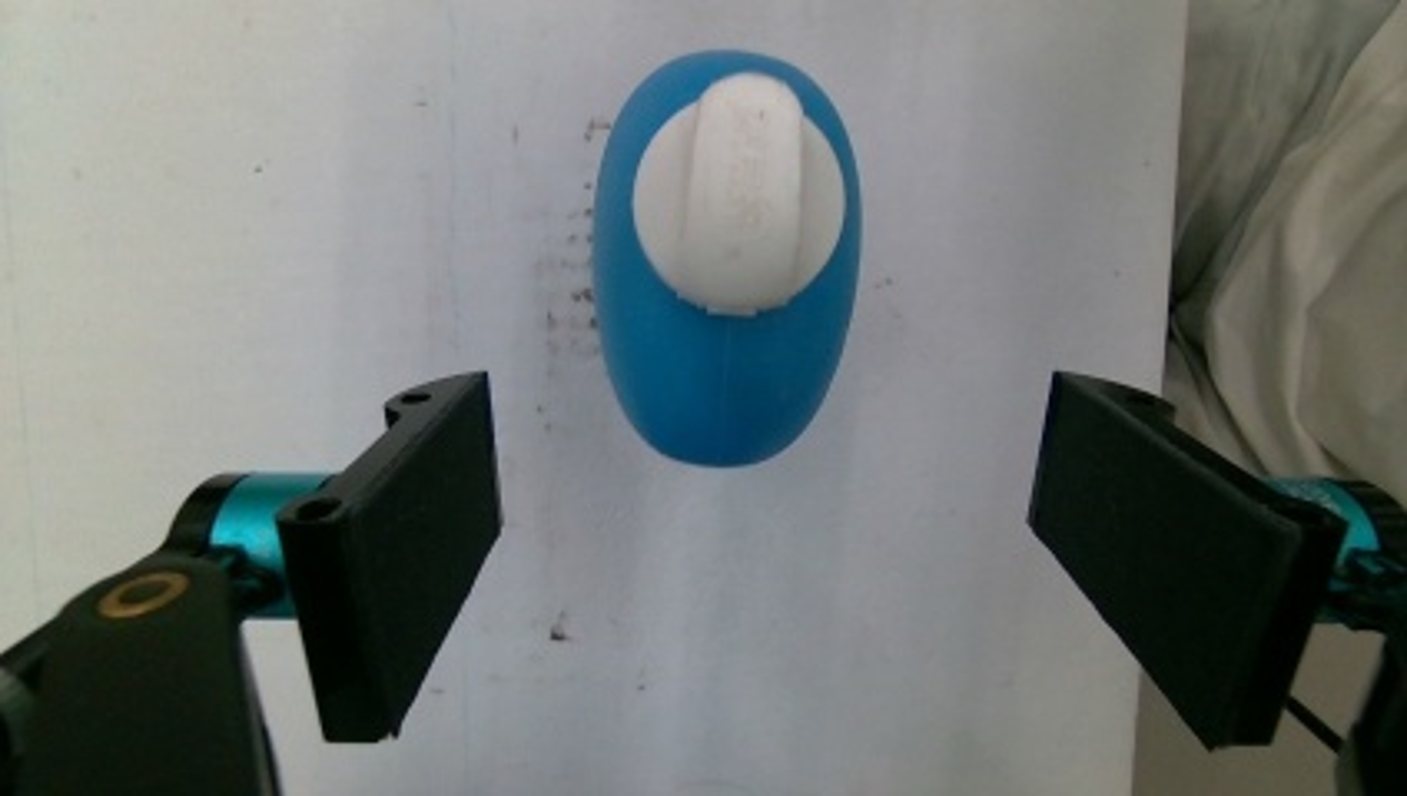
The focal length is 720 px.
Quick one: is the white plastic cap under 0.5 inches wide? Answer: Nope
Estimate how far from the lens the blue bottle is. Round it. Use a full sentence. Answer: The scene depth at the blue bottle is 4 inches.
